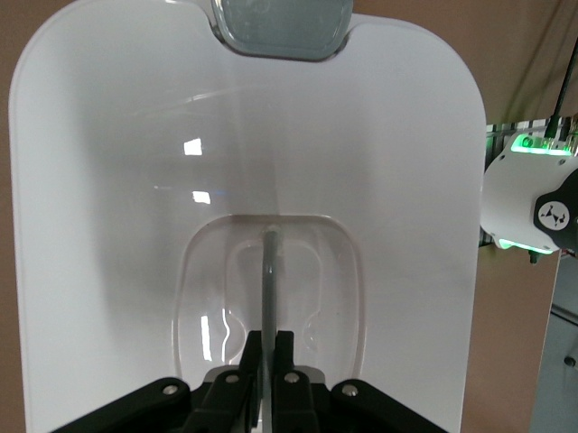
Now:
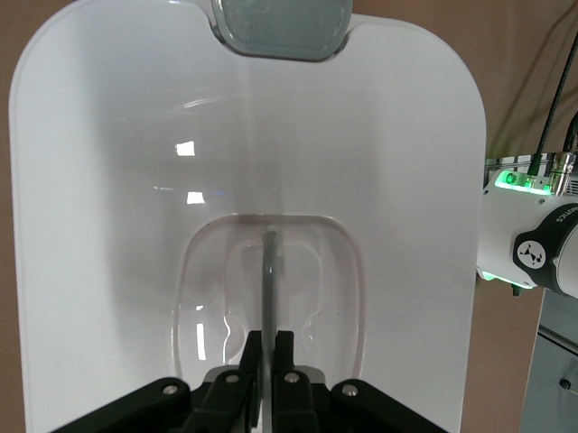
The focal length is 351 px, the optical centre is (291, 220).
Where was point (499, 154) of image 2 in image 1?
[515, 118]
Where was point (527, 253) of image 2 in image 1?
[549, 214]
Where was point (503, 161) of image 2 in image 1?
[518, 125]
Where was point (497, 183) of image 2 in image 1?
[513, 148]
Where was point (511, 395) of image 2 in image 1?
[527, 367]
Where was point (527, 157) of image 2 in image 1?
[542, 122]
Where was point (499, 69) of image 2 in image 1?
[515, 27]
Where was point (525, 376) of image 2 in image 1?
[540, 347]
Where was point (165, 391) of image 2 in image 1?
on the gripper
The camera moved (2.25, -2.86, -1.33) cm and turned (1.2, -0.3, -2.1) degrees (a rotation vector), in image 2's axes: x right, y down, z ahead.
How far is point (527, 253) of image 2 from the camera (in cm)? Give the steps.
Match in image 1: (549, 214)
Lens distortion: small
Corrected for the turn = (549, 214) rotated by (-1.2, 0.3, 2.1) degrees = (552, 231)
Disparity in x = 552 − 527 = 25 px
Pixels from centre = 552 − 291 = 261 px
Depth = (focal length × move right − pixels from centre × move ahead) / disparity = (351 × 2.25 − 261 × (-1.33)) / 25 = (789.75 − (-347.13)) / 25 = 1136.88 / 25 = 45.5 cm
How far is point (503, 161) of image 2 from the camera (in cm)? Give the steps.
Match in image 1: (518, 125)
Lens distortion: small
Corrected for the turn = (518, 125) rotated by (-1.2, 0.3, 2.1) degrees = (523, 141)
Disparity in x = 523 − 503 = 20 px
Pixels from centre = 523 − 291 = 232 px
Depth = (focal length × move right − pixels from centre × move ahead) / disparity = (351 × 2.25 − 232 × (-1.33)) / 20 = (789.75 − (-308.56)) / 20 = 1098.31 / 20 = 54.9 cm
